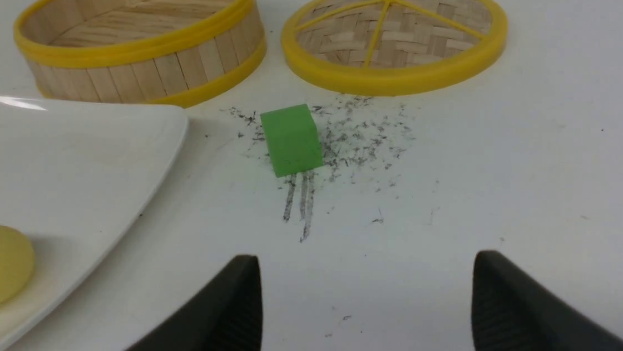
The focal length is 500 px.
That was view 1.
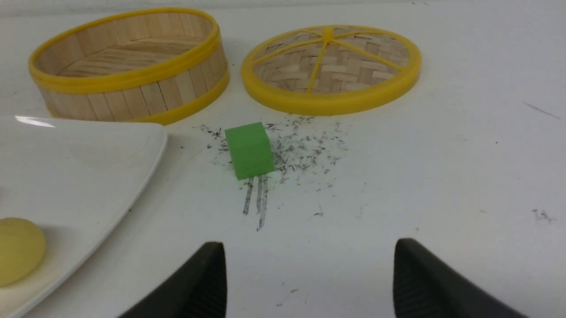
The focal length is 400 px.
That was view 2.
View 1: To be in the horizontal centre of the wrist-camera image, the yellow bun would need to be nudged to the right.
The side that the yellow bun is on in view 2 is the left.
